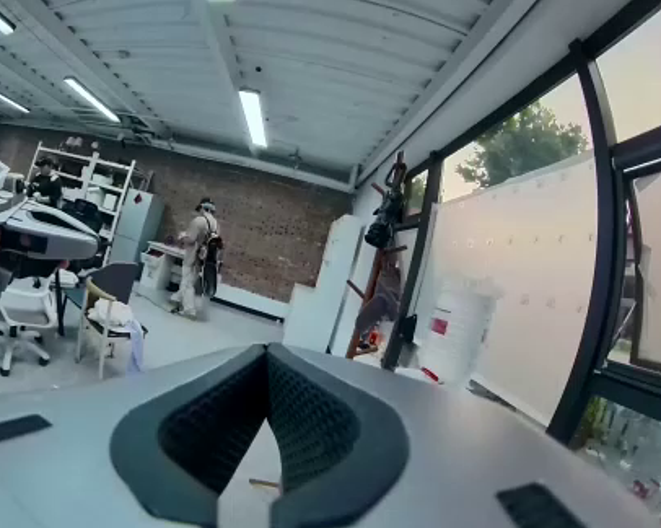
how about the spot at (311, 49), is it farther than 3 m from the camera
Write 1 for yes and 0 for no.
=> 0
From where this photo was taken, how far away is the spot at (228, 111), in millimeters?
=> Approx. 2754 mm.
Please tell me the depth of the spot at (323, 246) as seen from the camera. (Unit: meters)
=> Approx. 4.291 m.
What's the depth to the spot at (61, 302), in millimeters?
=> Approx. 1203 mm.
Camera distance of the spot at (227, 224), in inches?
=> Approx. 156.4 in.
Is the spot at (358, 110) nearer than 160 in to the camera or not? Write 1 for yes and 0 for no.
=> 1
